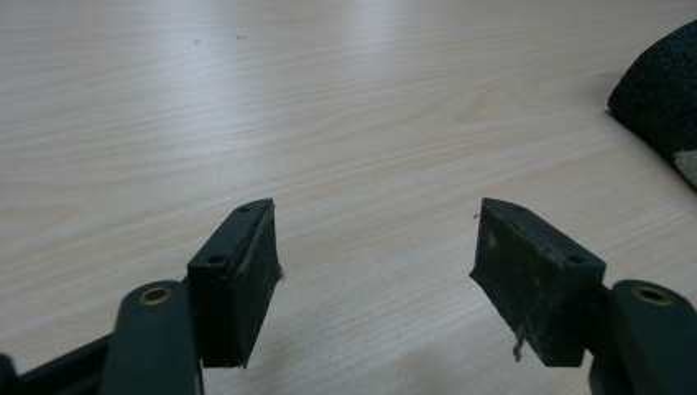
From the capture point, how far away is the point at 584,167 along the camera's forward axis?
0.669 ft

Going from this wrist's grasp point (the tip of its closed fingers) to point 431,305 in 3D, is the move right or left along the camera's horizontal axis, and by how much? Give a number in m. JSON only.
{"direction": "right", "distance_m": 0.021}

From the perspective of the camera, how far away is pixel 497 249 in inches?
3.48

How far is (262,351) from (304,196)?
7.1 centimetres

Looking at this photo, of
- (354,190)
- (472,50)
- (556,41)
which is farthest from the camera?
(556,41)

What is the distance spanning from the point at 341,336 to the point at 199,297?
0.067 meters

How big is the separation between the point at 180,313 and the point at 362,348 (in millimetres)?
75

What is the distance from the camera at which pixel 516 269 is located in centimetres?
8.1

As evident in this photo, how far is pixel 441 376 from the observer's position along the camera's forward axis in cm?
11.6

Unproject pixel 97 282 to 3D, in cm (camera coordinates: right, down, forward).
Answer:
(-8.9, 3.0, 12.5)

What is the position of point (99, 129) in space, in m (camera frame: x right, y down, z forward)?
(-0.129, -0.036, 0.184)

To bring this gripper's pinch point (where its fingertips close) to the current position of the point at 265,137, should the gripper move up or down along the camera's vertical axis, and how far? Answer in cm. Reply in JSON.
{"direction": "up", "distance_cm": 4.0}

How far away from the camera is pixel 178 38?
0.875 ft

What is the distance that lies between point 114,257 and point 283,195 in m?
0.070

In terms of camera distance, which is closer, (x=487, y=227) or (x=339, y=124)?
(x=487, y=227)

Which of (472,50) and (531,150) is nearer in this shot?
(531,150)

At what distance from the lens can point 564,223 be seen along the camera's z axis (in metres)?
0.170

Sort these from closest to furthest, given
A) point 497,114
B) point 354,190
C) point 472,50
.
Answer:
point 354,190
point 497,114
point 472,50

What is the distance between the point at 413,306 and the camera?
13.2 centimetres

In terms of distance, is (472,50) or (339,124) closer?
(339,124)

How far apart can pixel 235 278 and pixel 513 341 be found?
0.106 metres

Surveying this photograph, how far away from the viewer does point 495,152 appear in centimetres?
20.5

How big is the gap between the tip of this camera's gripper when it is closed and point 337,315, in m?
0.039

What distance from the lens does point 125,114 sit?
0.195 meters

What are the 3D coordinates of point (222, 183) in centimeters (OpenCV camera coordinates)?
(-5.9, -0.7, 16.6)

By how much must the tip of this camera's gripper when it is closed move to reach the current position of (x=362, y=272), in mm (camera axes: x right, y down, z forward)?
(-4, 22, 27)

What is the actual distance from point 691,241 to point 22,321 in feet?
0.907
